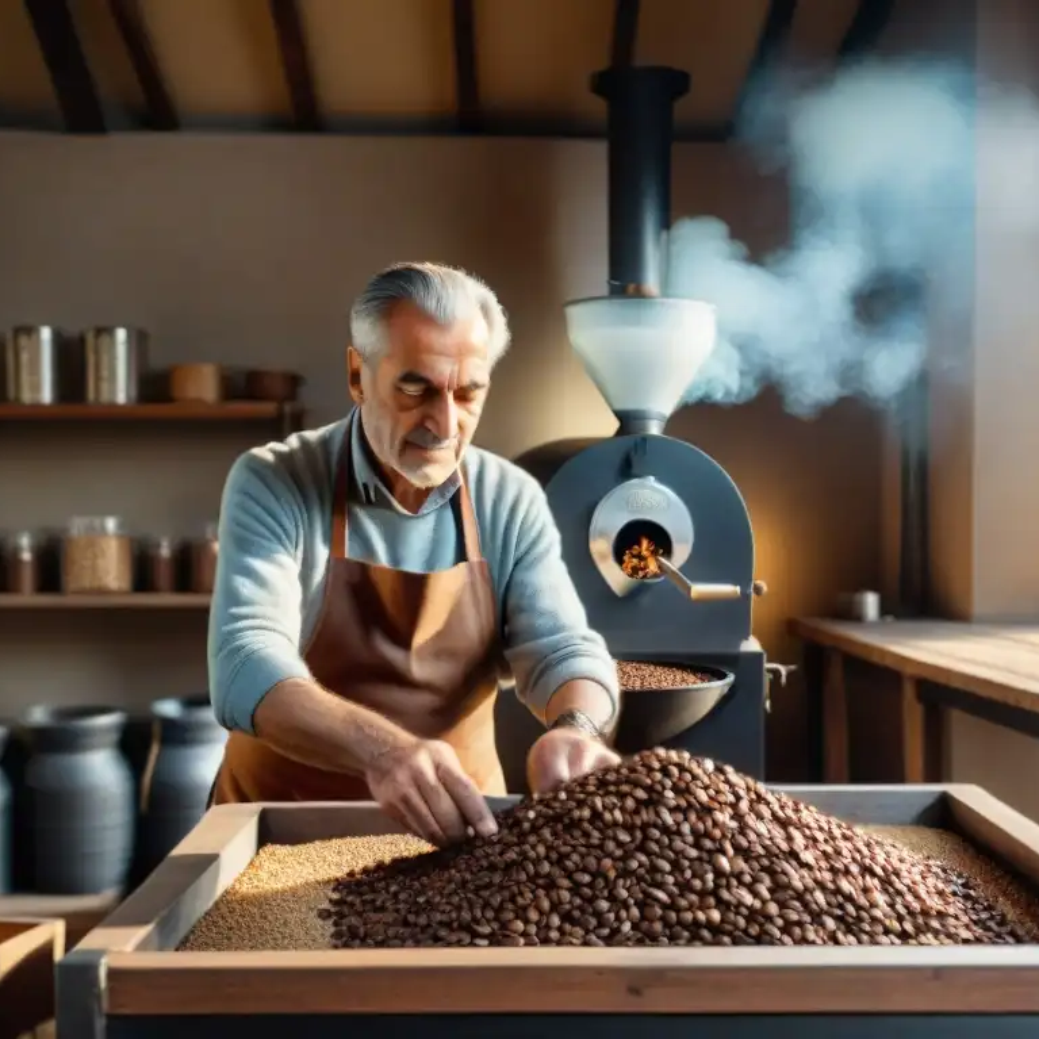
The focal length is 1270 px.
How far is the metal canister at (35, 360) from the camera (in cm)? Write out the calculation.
Edge pixels: (31, 325), (32, 405)
Physical size: about 25.2 cm
Size in pixels = sqrt((32 - 31)^2 + (405 - 325)^2) = 80 px
Depth = focal length * physical size / size in pixels = 1270 * 25.2 / 80 = 400.1 cm
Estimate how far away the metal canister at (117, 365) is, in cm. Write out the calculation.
Edge pixels: (114, 325), (114, 405)
Physical size: about 25.0 cm
Size in pixels = 405 - 325 = 80 px
Depth = focal length * physical size / size in pixels = 1270 * 25.0 / 80 = 396.9 cm
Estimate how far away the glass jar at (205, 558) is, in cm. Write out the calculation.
Edge pixels: (207, 523), (207, 594)
Physical size: about 22.5 cm
Size in pixels = 594 - 523 = 71 px
Depth = focal length * physical size / size in pixels = 1270 * 22.5 / 71 = 402.5 cm
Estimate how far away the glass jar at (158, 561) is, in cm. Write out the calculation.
Edge pixels: (161, 536), (160, 593)
Physical size: about 18.0 cm
Size in pixels = sqrt((161 - 160)^2 + (593 - 536)^2) = 57 px
Depth = focal length * physical size / size in pixels = 1270 * 18.0 / 57 = 401.1 cm
